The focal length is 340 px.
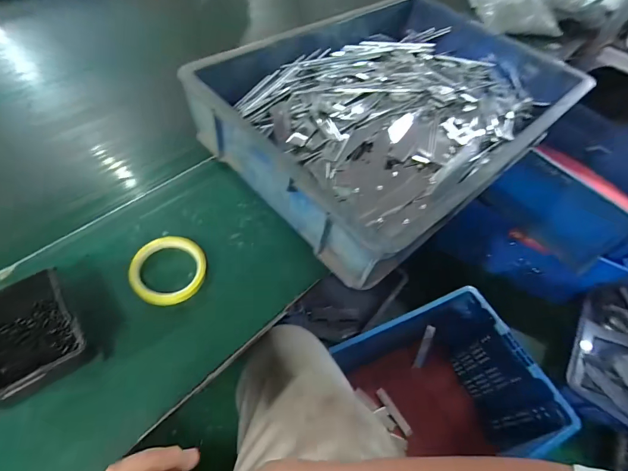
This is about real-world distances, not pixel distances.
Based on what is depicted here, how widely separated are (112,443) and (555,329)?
1.397 meters

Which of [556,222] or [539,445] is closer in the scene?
[539,445]

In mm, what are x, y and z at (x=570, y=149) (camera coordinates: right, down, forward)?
(952, -319, 1316)

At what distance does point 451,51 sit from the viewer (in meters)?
0.737

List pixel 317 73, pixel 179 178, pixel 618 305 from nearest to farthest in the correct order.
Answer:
pixel 179 178 → pixel 317 73 → pixel 618 305

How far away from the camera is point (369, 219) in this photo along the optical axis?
0.504 metres

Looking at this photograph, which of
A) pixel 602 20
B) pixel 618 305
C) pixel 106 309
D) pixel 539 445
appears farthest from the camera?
pixel 618 305

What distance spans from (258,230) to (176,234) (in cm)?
11.8

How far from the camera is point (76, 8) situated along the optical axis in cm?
101.5

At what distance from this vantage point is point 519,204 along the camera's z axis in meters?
1.210

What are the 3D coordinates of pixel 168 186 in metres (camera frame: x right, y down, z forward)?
(-0.230, -0.077, 0.534)

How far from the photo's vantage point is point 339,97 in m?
0.577

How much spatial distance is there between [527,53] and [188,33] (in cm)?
113.9

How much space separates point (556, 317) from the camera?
4.419 ft

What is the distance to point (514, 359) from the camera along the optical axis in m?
0.920

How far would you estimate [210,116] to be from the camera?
51.2cm

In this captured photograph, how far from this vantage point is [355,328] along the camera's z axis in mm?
1106

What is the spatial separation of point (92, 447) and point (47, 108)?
1.144 meters

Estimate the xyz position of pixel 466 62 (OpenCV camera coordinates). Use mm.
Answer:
(313, -358, 723)

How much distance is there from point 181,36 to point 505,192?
4.320 ft

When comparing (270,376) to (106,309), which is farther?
(270,376)

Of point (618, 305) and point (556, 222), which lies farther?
point (618, 305)

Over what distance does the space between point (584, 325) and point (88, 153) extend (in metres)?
1.942
